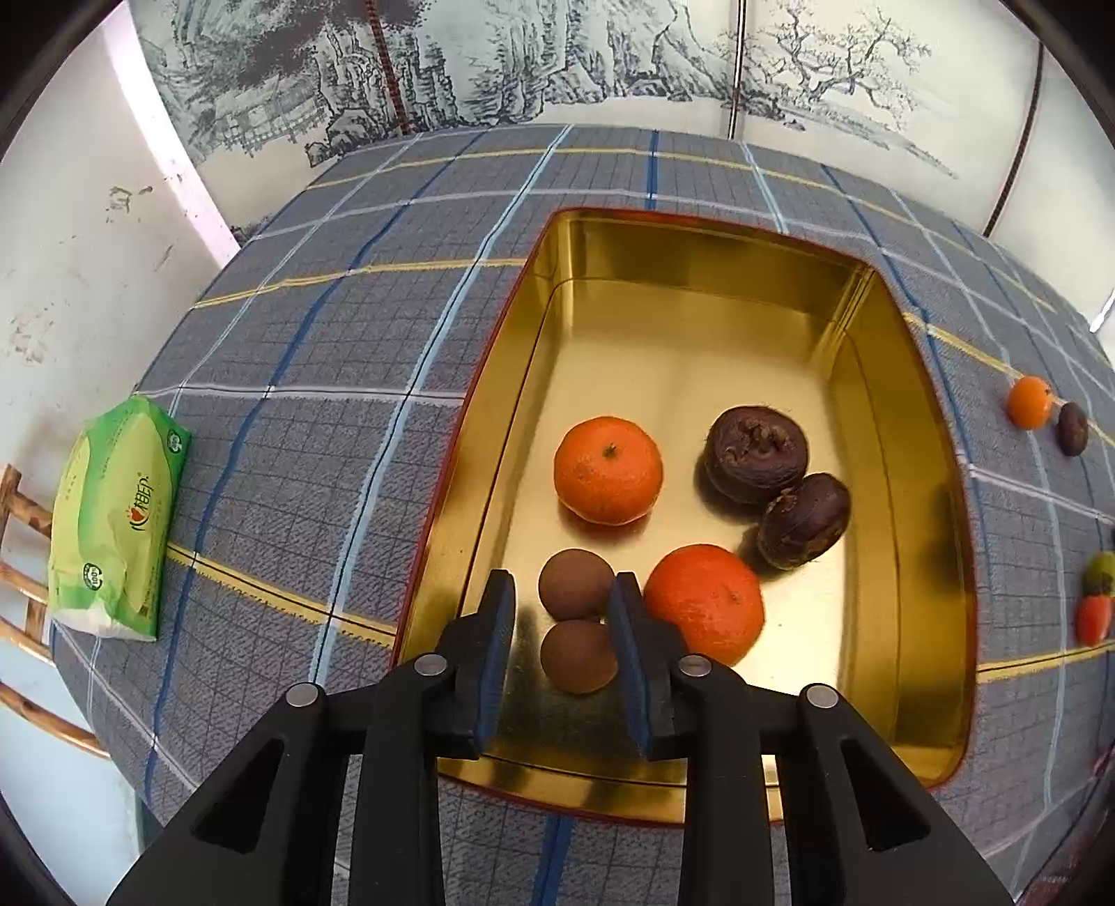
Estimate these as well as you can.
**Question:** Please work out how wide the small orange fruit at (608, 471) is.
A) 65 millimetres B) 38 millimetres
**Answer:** B) 38 millimetres

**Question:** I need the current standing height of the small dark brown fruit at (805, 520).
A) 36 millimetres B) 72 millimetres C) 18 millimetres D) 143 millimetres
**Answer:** A) 36 millimetres

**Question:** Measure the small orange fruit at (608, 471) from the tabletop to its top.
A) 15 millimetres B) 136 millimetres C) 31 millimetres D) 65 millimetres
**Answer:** C) 31 millimetres

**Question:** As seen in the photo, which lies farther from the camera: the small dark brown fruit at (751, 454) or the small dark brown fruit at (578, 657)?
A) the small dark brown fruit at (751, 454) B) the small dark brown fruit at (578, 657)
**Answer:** A) the small dark brown fruit at (751, 454)

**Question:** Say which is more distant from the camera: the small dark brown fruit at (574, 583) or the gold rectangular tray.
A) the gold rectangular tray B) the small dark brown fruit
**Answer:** A) the gold rectangular tray

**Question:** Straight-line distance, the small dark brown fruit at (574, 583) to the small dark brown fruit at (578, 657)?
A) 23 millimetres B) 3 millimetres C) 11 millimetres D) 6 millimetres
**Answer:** A) 23 millimetres

